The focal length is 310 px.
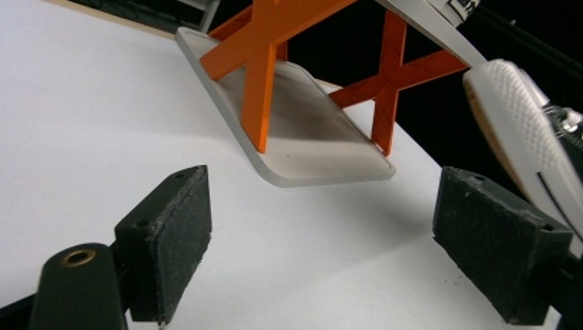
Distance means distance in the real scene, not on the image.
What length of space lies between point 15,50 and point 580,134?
0.417 metres

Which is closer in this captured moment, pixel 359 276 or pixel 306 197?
pixel 359 276

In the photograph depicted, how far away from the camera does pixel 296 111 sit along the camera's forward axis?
1.304ft

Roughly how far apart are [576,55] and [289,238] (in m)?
1.346

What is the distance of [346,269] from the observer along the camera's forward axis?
241 mm

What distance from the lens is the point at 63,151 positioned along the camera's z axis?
0.604 ft

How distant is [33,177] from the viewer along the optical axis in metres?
0.163

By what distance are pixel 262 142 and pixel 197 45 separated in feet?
0.611

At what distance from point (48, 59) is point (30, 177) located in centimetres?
12.2

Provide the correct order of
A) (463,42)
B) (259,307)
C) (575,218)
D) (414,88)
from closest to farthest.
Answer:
(259,307) < (575,218) < (463,42) < (414,88)

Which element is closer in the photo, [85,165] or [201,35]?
[85,165]

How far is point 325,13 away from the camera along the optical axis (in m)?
0.227

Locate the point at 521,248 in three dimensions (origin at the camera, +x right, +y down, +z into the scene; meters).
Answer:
(0.053, 0.019, 0.071)

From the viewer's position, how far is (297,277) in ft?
0.684

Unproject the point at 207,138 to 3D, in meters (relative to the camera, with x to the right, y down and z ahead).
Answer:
(-0.072, -0.023, 0.269)

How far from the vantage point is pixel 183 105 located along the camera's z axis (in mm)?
286

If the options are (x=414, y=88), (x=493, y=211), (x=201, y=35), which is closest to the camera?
(x=493, y=211)

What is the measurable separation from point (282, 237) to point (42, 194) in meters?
0.144

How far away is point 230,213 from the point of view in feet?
0.719

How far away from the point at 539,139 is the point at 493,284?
203 millimetres

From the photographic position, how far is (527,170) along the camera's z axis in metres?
0.232

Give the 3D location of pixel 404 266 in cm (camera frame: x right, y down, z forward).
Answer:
(10.4, 9.3, 28.5)

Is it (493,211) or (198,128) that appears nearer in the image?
(493,211)
